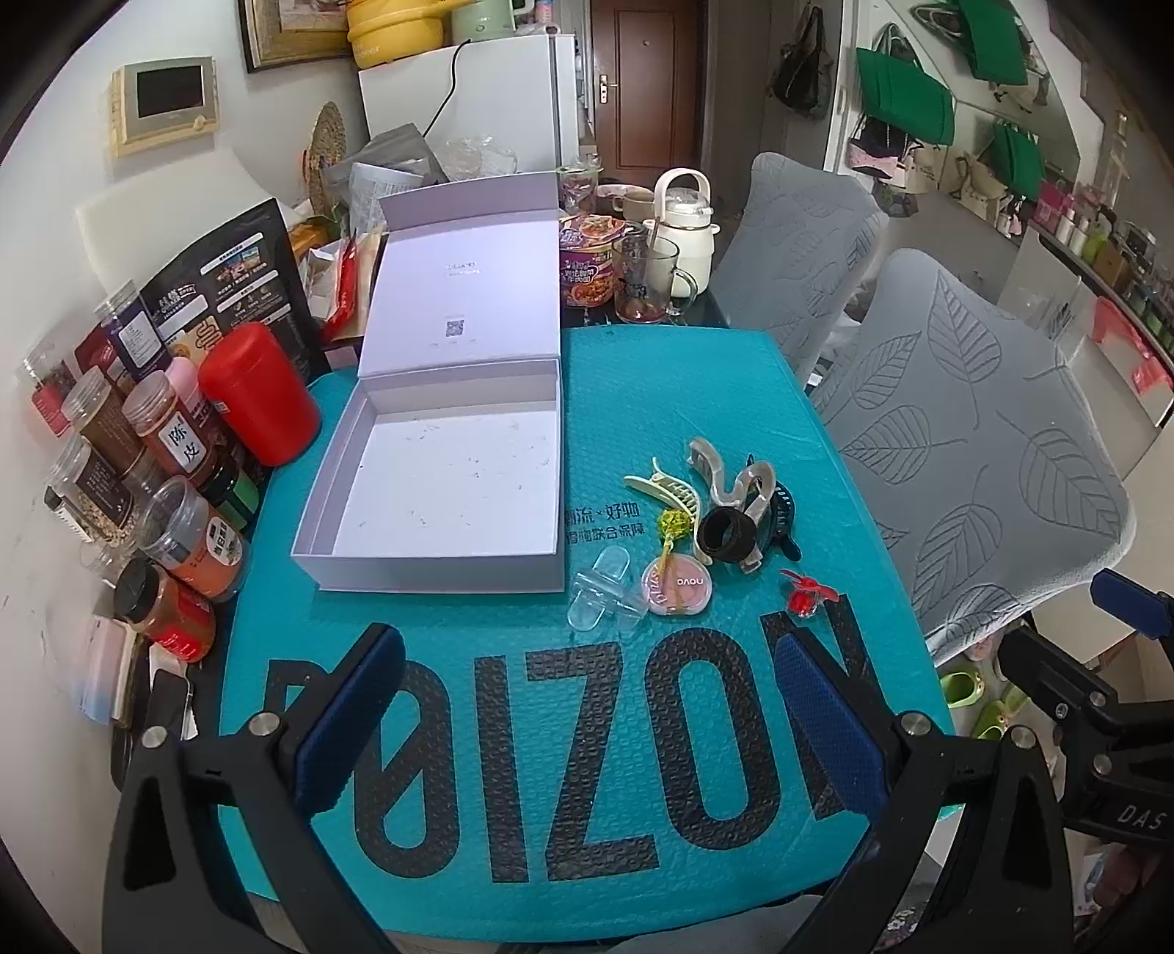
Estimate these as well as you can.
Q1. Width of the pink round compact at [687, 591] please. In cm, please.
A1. about 5.5 cm

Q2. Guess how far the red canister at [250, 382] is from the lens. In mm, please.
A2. about 358 mm

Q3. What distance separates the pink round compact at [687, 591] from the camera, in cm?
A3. about 33.3 cm

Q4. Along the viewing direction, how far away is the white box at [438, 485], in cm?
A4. about 41.2 cm

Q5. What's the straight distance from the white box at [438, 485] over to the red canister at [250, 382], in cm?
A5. about 23.6 cm

